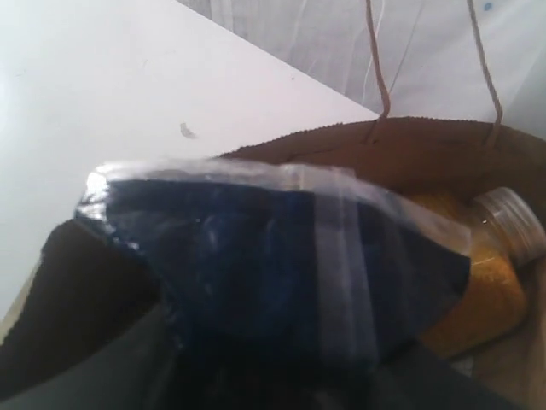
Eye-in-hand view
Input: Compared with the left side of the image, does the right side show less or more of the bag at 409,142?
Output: more
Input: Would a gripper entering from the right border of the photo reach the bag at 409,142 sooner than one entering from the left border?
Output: yes
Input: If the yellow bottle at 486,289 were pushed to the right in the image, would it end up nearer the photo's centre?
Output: no
